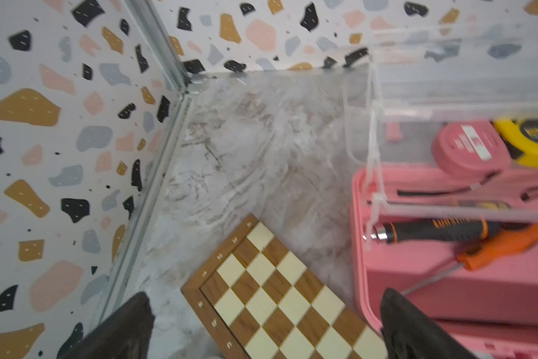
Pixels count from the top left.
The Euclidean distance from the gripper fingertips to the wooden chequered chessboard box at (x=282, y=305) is 17.8 centimeters.
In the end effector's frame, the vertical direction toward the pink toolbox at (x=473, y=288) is down.
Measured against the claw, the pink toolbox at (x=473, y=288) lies right.
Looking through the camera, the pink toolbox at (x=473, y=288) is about 25.5 centimeters away.
